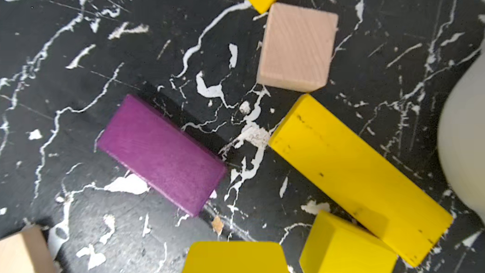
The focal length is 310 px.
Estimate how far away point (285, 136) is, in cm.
14.7
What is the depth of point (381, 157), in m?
0.146
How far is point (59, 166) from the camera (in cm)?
16.3
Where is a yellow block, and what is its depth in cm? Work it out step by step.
Pixel: (315, 141)
Edges: (286, 117), (435, 243)
Apparent size = sqrt((435 - 286)^2 + (243 - 117)^2) = 195 px
Actual size ≈ 9.1 cm
Depth = focal length * actual size / apparent size = 310 * 9.1 / 195 = 14.5 cm
